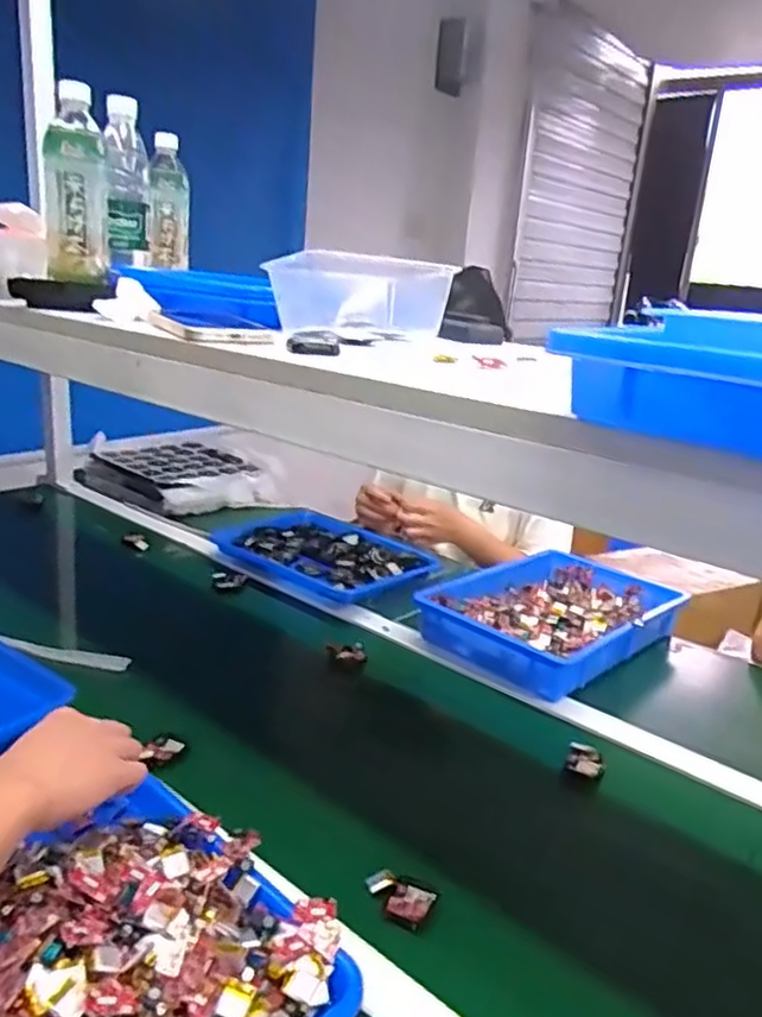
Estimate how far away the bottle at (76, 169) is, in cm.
80.9
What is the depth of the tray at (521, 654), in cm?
112.3
